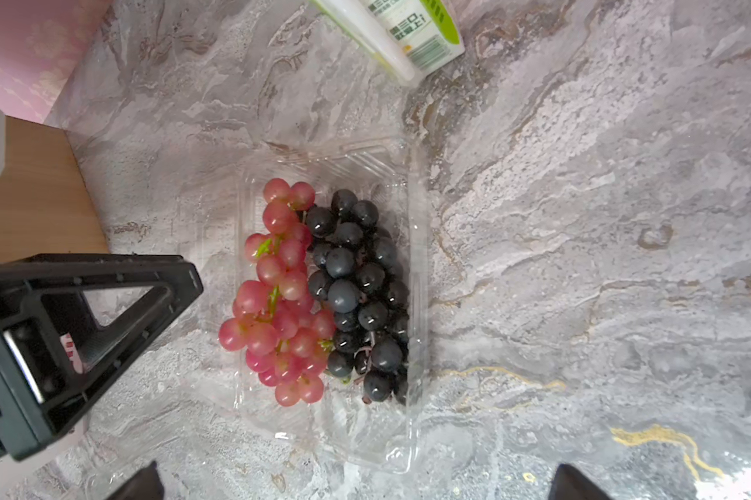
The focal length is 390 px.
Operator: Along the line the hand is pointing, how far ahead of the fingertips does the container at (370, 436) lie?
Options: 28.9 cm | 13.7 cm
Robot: 13.7 cm
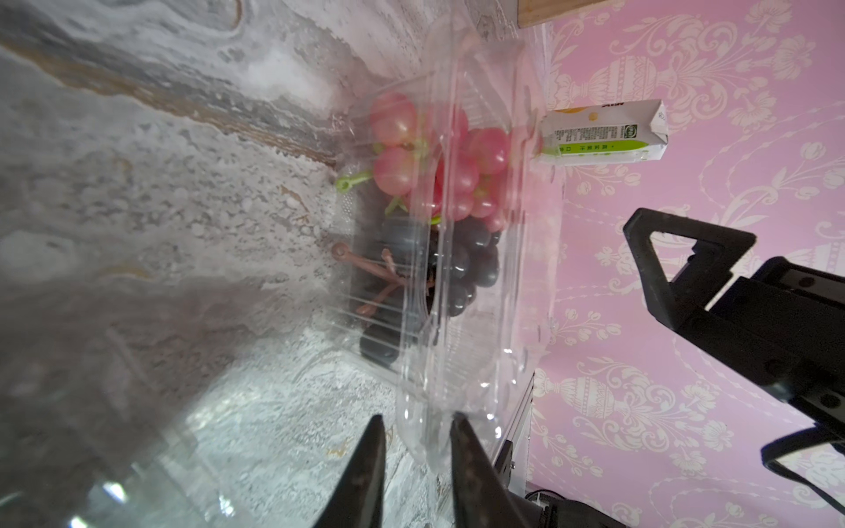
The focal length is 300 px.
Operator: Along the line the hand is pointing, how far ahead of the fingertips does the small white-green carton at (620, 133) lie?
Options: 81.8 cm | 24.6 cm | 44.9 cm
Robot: 24.6 cm
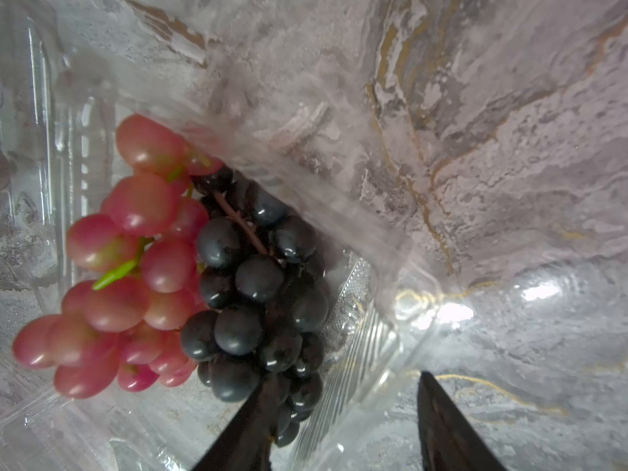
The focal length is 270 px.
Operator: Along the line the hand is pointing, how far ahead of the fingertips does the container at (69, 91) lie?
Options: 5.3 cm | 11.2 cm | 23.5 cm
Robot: 11.2 cm
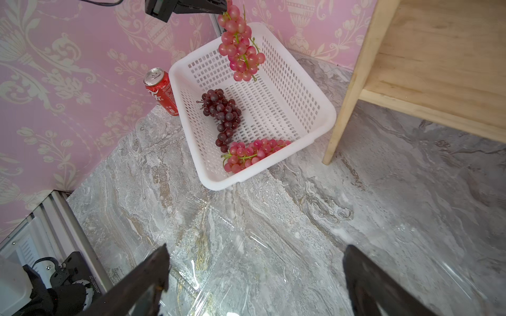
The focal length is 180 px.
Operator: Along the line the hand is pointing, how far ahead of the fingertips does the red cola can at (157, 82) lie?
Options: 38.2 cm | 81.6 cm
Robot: 38.2 cm
